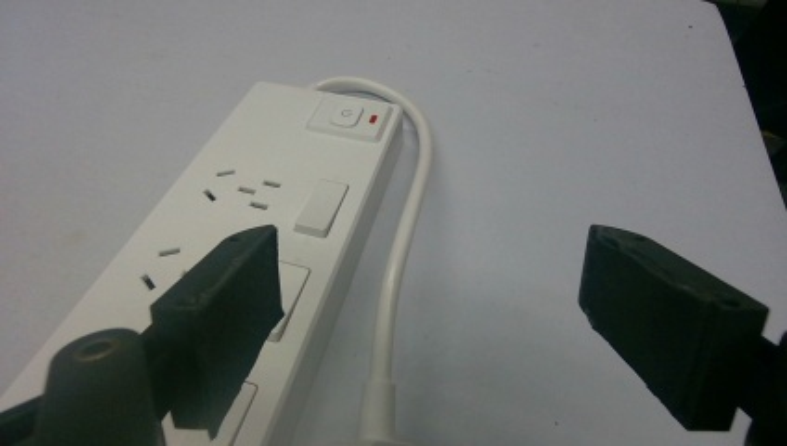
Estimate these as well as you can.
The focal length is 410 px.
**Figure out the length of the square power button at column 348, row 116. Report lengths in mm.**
37 millimetres

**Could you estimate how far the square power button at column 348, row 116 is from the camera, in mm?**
204 millimetres

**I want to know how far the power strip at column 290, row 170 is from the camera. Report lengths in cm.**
18.5 centimetres

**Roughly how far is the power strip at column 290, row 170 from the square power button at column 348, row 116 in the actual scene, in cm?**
4.3 centimetres

